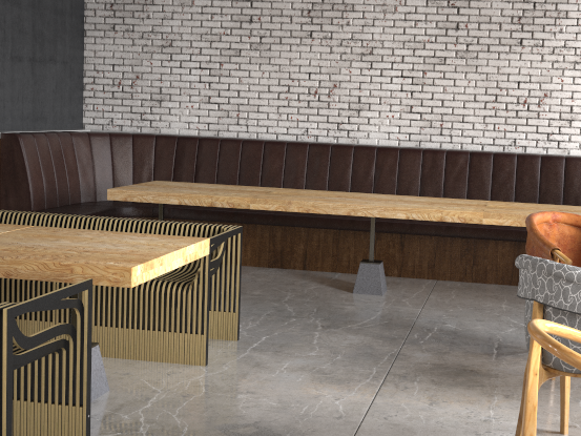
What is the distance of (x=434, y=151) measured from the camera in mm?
8616

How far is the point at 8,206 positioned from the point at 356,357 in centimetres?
385

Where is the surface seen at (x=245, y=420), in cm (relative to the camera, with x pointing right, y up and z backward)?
(-21, -95, -442)

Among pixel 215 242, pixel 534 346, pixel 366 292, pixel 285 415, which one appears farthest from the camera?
pixel 366 292

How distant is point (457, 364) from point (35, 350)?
2638mm

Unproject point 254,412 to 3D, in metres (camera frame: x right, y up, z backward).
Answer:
(-0.17, -0.94, -4.55)

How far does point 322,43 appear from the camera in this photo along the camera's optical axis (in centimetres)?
923

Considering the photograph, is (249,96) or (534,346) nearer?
(534,346)

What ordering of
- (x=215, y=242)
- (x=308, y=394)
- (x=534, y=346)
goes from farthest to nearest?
(x=215, y=242)
(x=308, y=394)
(x=534, y=346)

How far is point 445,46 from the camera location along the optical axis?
8.93 metres

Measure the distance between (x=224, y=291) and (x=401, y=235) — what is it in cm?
275

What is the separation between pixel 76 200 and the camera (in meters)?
8.78

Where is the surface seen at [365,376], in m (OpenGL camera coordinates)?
(0.42, -0.88, -5.18)

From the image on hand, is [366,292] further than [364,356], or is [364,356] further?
[366,292]

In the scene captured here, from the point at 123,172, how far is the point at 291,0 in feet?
7.73

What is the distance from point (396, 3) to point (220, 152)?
225 centimetres

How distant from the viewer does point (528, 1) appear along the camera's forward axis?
28.5 ft

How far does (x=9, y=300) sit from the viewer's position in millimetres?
5581

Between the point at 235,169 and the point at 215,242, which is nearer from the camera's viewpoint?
the point at 215,242

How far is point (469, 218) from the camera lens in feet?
22.5

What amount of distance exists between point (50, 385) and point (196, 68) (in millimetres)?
5961

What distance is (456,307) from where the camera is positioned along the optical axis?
279 inches

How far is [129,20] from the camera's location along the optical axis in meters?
9.69
